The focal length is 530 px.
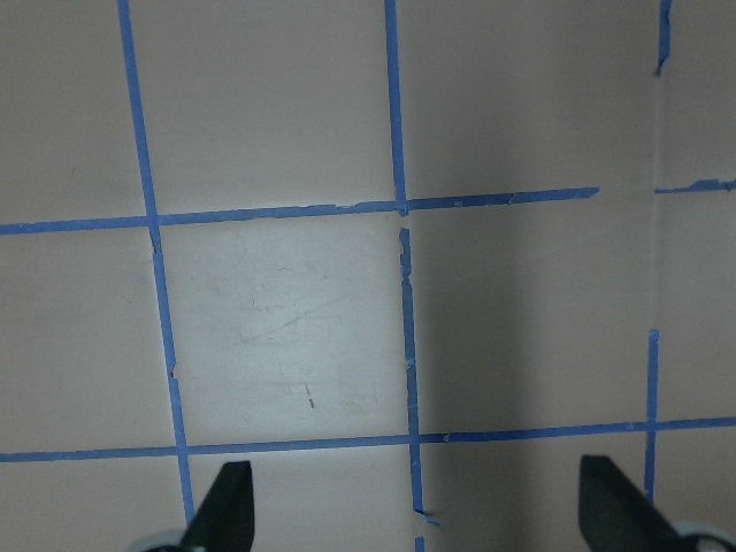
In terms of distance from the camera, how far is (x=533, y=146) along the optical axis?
0.497 meters

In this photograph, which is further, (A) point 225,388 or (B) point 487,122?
(A) point 225,388

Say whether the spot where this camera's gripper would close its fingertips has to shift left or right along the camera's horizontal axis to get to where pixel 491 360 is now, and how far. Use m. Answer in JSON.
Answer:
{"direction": "right", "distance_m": 0.108}

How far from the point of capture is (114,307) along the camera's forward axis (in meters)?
0.530

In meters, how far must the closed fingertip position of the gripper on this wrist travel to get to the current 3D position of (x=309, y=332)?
0.379

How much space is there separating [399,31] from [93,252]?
358 millimetres

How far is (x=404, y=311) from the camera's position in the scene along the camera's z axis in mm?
526

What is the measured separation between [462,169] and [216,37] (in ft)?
0.838

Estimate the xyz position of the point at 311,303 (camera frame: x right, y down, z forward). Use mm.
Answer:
(-59, 25, 526)

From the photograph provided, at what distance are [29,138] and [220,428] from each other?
0.336 metres

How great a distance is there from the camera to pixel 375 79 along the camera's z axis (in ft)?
1.604

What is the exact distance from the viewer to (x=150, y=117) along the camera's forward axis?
0.498 m

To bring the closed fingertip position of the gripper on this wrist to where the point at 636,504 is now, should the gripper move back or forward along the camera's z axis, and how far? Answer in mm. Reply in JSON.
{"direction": "back", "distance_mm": 43}

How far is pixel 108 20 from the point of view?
0.483 m

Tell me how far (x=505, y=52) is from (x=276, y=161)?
0.232 m

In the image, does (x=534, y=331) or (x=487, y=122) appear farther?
(x=534, y=331)

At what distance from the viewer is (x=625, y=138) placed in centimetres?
49.5

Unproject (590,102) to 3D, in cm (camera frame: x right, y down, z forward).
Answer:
(20.1, -16.1, 49.0)

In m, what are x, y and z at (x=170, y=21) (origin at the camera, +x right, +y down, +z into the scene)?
(-0.182, -0.233, 0.483)

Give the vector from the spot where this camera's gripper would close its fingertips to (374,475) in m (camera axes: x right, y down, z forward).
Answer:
(-0.009, 0.149, 0.397)

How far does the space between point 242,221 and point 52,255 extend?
0.626 feet

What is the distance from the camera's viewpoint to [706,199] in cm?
50.3

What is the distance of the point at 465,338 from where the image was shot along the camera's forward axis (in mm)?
530

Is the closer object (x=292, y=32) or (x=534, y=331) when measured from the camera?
(x=292, y=32)

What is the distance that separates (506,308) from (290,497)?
0.299 metres
